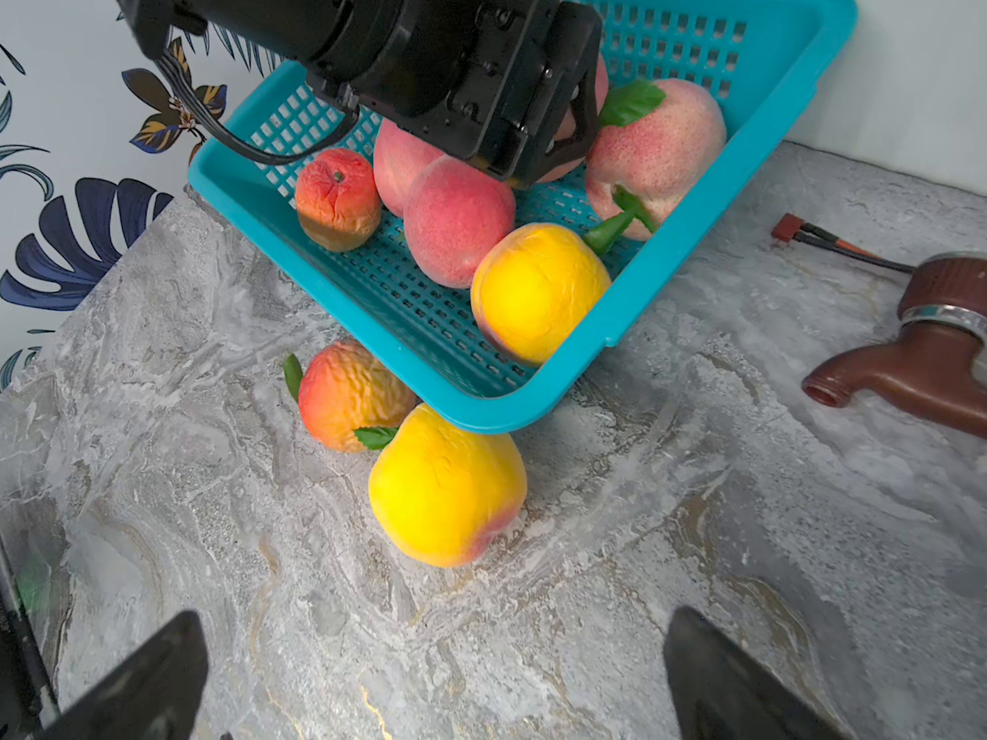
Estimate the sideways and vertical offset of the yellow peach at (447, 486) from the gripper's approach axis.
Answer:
Right: 0.002 meters, down: 0.054 meters
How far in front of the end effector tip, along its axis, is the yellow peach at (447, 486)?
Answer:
About 0.110 meters
